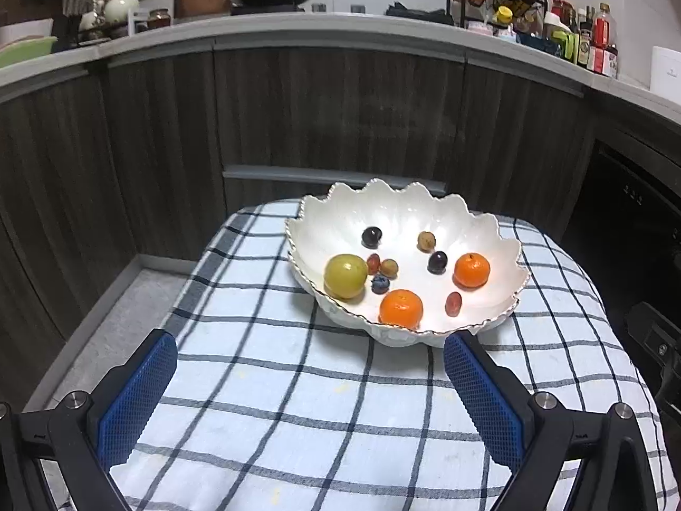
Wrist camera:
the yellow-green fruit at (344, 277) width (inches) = 1.8
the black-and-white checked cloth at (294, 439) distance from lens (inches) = 8.8
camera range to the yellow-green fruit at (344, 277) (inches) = 13.0
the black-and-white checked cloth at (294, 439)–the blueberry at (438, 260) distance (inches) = 10.7
